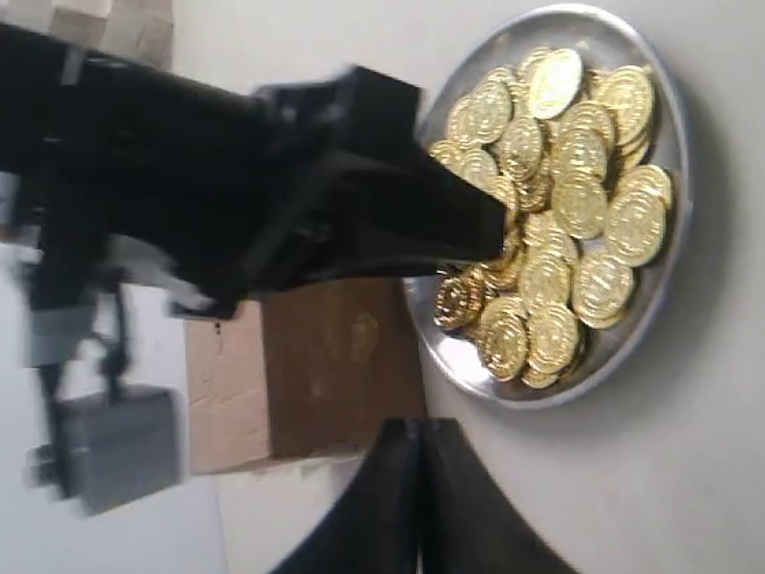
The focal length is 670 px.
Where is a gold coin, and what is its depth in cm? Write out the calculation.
Location: (636, 216)
Opposite edges: (634, 190), (634, 266)
Apparent size = 266 - 190 = 76 px
Actual size ≈ 3.3 cm
Depth = focal length × actual size / apparent size = 670 × 3.3 / 76 = 29.1 cm
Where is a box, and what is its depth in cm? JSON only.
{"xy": [300, 379], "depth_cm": 37.7}
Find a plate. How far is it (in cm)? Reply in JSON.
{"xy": [608, 45], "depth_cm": 31.0}
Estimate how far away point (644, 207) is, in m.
0.288
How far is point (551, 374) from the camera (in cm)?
32.2
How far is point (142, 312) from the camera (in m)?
0.766
